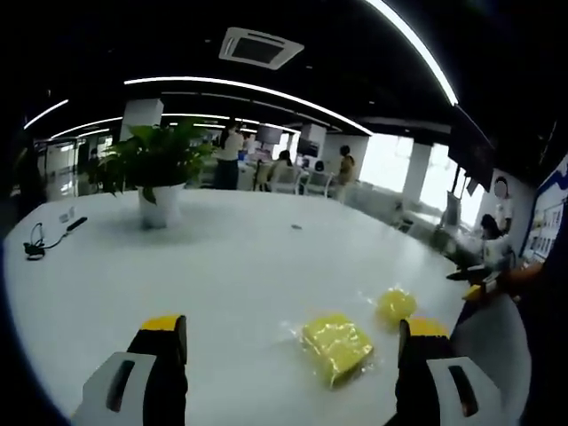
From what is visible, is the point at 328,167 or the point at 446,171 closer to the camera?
the point at 446,171

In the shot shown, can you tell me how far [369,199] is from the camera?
4.175 feet

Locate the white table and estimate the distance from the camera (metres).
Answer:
(231, 267), 0.376 metres

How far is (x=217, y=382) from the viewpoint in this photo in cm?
15.2

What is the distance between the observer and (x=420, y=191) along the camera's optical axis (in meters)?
3.946

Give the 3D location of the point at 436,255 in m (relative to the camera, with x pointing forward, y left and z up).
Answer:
(0.737, -0.709, -0.109)

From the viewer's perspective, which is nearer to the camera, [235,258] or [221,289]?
[221,289]

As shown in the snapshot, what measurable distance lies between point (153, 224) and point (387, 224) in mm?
1173

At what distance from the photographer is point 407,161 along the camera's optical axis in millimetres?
4148

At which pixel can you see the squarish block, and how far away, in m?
(335, 346), 0.199 m

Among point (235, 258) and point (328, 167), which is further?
point (328, 167)

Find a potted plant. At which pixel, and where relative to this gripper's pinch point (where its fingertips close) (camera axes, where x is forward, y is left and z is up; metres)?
[160, 200], offset (0.288, 0.361, 0.141)

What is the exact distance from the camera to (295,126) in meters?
6.132

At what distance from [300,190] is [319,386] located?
3401 millimetres

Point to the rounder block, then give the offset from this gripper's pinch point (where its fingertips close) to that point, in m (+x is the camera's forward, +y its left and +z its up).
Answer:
[395, 304], offset (0.168, -0.189, -0.081)

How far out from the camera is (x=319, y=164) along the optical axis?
3444mm

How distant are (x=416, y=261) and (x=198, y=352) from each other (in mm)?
740

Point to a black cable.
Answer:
(35, 248)

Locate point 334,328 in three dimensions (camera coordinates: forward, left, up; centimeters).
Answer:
(22.5, -5.4, -12.8)

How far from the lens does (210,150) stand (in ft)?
1.786

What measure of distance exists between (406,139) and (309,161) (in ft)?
9.786

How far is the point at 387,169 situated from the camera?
15.448 feet
